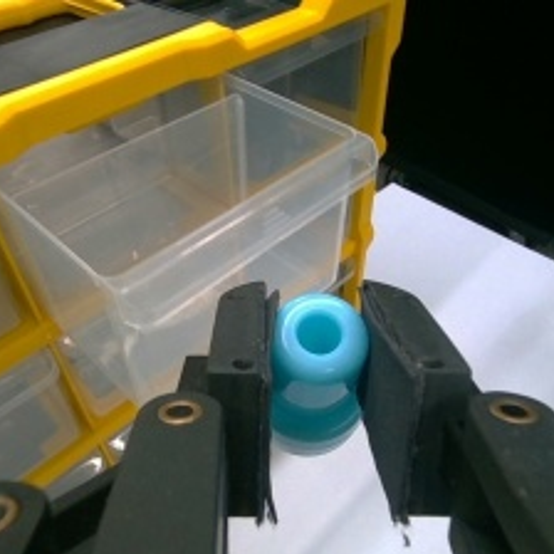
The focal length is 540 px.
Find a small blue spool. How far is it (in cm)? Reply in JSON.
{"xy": [320, 342], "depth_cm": 10.0}
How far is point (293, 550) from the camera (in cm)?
37.6
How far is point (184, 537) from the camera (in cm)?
5.2
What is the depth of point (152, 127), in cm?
24.5
